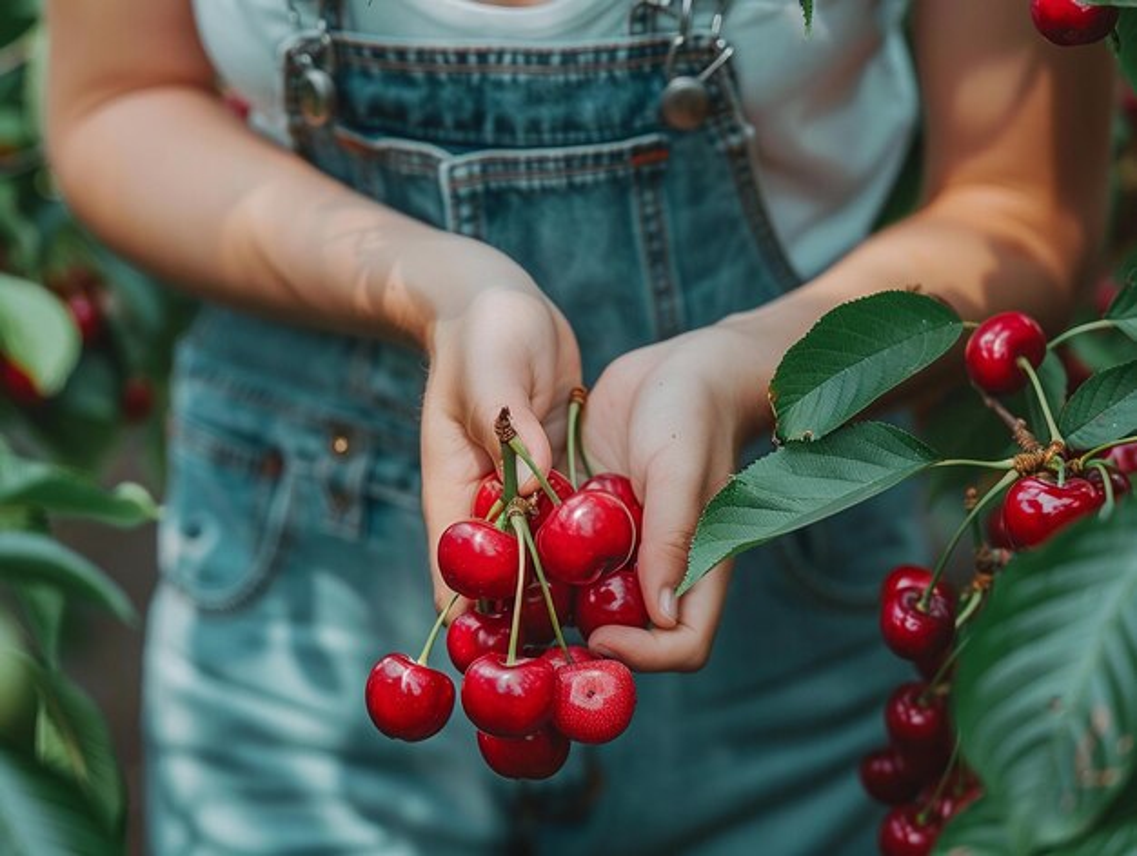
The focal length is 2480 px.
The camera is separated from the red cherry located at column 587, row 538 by 677mm.
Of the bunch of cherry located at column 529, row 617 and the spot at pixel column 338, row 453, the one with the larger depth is the spot at pixel column 338, row 453.
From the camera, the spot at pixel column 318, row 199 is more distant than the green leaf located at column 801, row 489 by 202mm.
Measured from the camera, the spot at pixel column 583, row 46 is 858mm away.
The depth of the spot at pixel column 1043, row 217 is 858mm.
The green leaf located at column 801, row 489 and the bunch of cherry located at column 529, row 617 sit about 96mm from each other.
